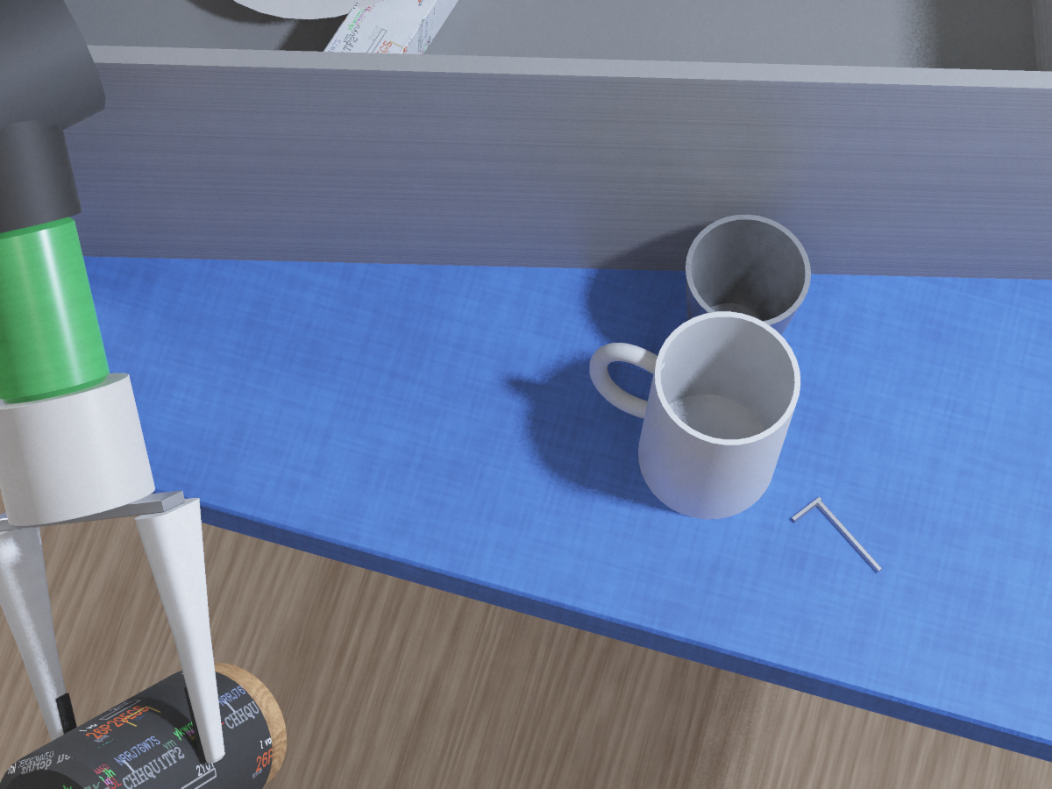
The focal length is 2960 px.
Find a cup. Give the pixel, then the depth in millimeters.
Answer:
(747, 270), 1660 millimeters

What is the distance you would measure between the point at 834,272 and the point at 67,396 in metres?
0.549

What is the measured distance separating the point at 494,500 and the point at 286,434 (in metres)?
0.122

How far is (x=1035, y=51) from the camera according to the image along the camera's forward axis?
1769 millimetres

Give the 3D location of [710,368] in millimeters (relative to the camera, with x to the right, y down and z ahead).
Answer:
(102, -14, 1635)

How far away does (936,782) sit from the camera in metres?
2.307

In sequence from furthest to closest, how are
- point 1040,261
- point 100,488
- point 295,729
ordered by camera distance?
point 295,729 > point 1040,261 > point 100,488

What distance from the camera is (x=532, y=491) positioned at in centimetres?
164.2

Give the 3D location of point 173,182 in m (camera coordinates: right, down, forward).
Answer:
(-0.191, -0.115, 1.605)

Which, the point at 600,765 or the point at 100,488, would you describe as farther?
the point at 600,765

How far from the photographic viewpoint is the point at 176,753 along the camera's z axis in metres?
1.340

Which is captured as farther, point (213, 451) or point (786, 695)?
point (786, 695)

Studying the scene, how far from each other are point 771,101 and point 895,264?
0.207 metres

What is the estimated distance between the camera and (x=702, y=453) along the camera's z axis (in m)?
1.560

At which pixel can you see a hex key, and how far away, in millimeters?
[839, 526], 1639 millimeters

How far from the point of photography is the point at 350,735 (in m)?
2.299

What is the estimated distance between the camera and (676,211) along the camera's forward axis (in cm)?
163.4

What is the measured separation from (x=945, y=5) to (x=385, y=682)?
796 millimetres

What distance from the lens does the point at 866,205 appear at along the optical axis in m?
1.627
